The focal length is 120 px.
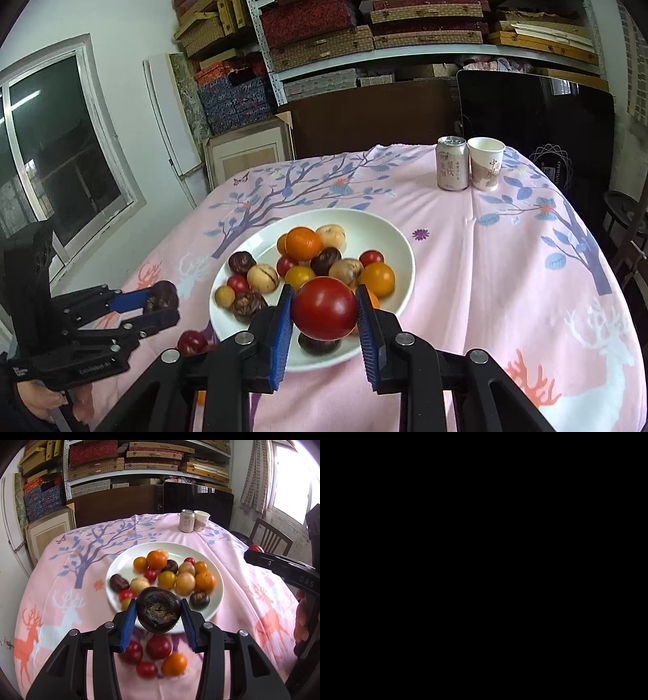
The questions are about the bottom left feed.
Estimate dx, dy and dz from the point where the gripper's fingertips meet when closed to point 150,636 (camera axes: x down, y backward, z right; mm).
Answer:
(78, -61, -13)

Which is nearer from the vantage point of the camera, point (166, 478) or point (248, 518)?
point (166, 478)

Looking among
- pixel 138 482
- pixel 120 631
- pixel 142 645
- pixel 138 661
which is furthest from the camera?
pixel 138 482

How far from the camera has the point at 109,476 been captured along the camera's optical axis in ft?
2.62

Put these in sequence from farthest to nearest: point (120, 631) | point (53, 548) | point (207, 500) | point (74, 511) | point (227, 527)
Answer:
point (227, 527) > point (207, 500) > point (74, 511) > point (53, 548) > point (120, 631)

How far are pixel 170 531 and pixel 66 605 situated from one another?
1.496 ft

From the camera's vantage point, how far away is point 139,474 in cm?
94.9

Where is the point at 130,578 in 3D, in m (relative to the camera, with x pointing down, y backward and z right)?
(0.014, -0.277, -0.063)

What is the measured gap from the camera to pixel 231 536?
18.71 inches

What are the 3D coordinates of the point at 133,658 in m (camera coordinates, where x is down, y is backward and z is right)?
(0.122, -0.140, -0.035)

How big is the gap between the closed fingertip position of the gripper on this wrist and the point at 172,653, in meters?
0.11

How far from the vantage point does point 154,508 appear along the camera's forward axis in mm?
1124

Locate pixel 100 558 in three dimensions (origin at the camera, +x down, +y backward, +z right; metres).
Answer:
(-0.040, -0.339, -0.174)

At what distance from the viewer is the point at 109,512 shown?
100.1cm

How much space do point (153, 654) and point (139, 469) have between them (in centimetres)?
129.4

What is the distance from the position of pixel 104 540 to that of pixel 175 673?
1.519ft

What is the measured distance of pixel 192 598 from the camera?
226 mm

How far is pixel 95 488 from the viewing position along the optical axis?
0.85m

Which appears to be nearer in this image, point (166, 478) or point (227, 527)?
point (166, 478)

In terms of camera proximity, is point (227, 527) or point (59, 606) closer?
point (59, 606)

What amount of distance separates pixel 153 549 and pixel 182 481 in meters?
1.18

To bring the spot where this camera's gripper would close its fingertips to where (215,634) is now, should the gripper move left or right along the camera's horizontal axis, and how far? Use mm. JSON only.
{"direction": "right", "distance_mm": 37}

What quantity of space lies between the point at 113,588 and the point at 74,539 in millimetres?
377

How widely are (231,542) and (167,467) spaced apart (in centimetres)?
104.4

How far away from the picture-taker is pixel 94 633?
65mm

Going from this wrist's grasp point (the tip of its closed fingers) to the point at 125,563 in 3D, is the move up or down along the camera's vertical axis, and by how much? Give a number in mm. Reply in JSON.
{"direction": "up", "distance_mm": 55}

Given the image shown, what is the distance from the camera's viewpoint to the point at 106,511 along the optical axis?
3.238 ft
